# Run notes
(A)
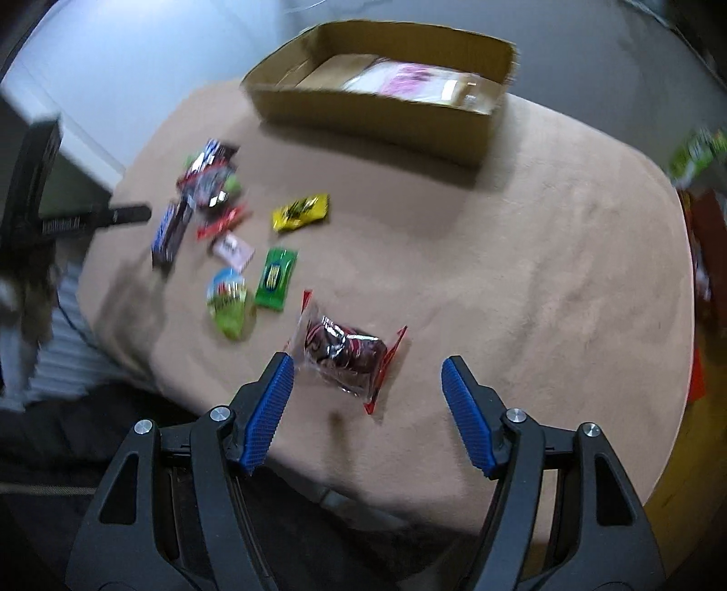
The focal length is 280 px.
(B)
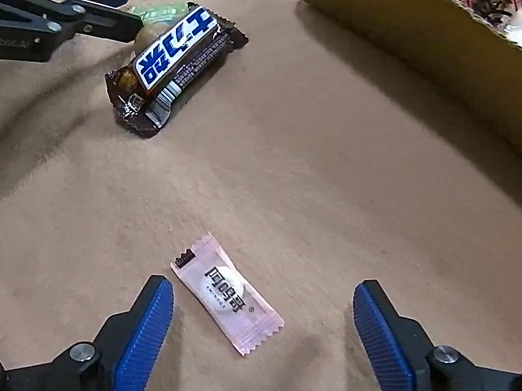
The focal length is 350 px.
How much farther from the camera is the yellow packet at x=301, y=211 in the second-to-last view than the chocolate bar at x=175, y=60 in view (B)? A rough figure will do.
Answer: 7 centimetres
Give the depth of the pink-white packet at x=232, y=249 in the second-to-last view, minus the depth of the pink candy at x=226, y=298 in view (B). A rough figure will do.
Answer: 10 centimetres
